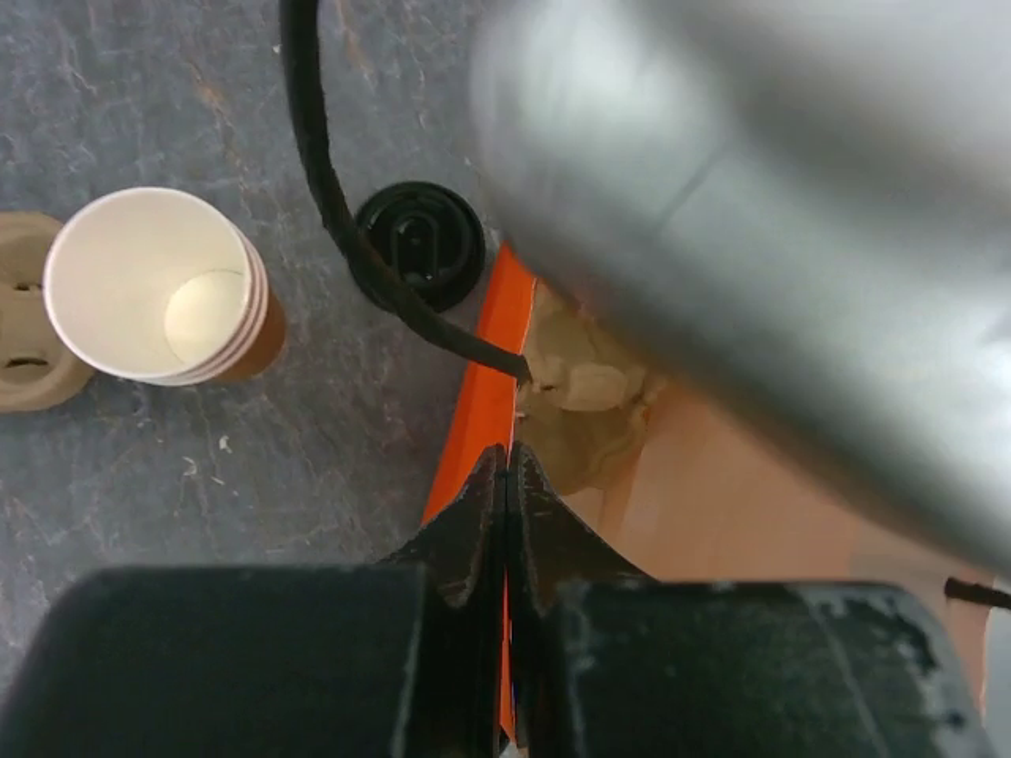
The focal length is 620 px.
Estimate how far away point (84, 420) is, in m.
0.374
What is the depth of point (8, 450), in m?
0.368
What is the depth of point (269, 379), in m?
0.388
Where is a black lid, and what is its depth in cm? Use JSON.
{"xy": [419, 225], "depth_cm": 39.7}
